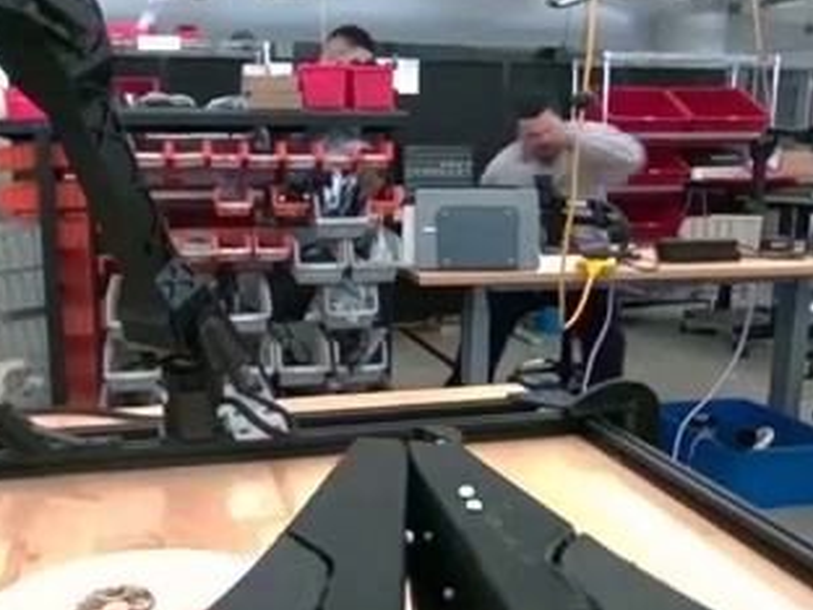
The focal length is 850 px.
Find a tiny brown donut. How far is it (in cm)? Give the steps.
Location: (115, 606)
Edge pixels: (76, 606), (152, 606)
Span in pixels = 152 - 76 = 76 px
Real span ≈ 4.3 cm
Depth = focal length · real span / span in pixels = 850 · 4.3 / 76 = 48.1 cm
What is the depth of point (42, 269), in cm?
247.5
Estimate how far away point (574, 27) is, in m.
4.906
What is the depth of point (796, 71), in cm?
494.7
